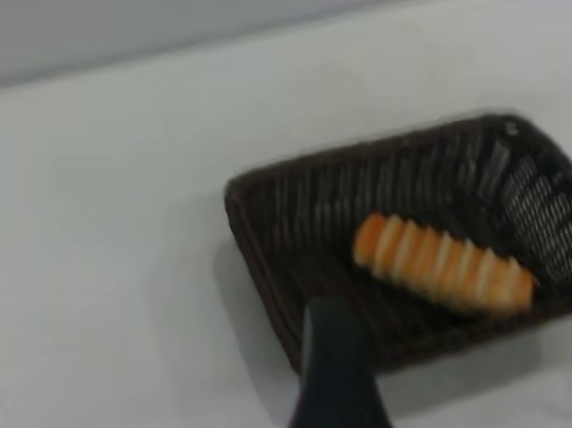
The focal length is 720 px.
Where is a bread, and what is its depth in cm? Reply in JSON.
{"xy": [444, 266], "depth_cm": 60.6}
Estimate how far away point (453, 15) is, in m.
0.91
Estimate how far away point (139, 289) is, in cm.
65.6
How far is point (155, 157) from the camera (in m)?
0.76
